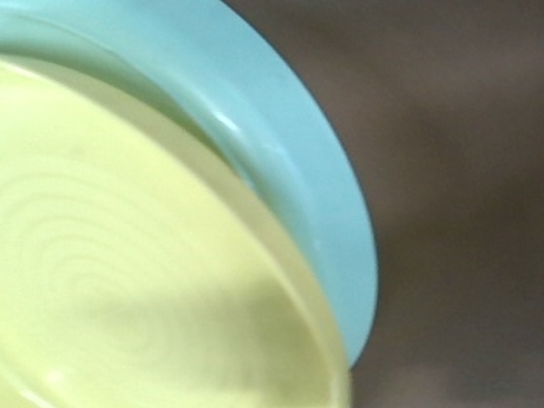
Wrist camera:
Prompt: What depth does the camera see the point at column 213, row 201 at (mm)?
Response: About 158 mm

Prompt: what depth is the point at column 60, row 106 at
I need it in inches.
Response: About 6.7 in

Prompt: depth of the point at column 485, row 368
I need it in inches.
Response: About 6.7 in

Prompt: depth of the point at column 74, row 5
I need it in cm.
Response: About 16.3 cm

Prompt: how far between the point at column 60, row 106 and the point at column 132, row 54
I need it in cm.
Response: About 2.7 cm

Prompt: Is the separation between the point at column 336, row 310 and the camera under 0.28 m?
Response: Yes

